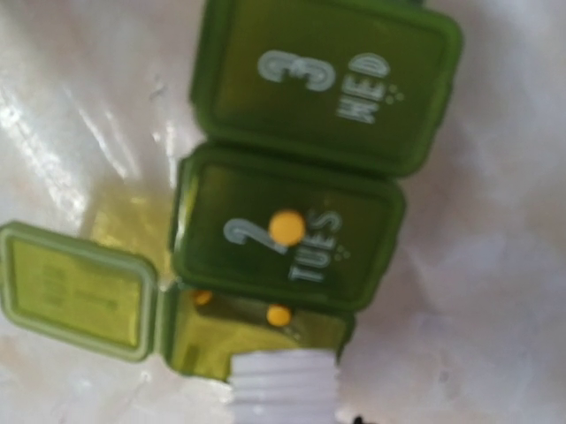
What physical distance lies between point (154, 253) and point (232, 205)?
0.136 ft

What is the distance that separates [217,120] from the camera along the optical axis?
0.267 feet

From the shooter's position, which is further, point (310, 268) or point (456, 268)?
point (456, 268)

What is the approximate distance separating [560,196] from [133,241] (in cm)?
11.3

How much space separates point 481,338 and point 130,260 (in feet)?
0.310

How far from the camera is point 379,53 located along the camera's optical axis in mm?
75

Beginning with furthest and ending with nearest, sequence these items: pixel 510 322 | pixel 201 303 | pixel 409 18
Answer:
1. pixel 510 322
2. pixel 201 303
3. pixel 409 18

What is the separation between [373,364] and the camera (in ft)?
0.397

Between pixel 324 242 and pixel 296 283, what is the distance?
0.010m

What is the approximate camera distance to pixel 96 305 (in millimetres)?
98

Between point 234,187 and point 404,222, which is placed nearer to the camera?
point 234,187

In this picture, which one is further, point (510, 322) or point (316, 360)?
point (510, 322)

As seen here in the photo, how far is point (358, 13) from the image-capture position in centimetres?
7.4

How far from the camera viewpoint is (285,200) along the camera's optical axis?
8.5cm

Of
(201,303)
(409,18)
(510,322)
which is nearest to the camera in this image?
(409,18)

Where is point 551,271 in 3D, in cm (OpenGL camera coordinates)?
(7.4, -1.6, -11.0)

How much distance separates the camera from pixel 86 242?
0.095 metres

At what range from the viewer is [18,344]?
0.424ft

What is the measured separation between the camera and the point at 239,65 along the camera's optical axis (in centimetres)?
7.8

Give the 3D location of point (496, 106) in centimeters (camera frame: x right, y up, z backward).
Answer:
(5.3, 2.6, -10.1)

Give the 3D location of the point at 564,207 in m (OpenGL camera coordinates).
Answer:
(0.075, 0.001, -0.106)

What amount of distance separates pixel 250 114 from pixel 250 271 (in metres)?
0.031

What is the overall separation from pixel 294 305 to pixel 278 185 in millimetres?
26
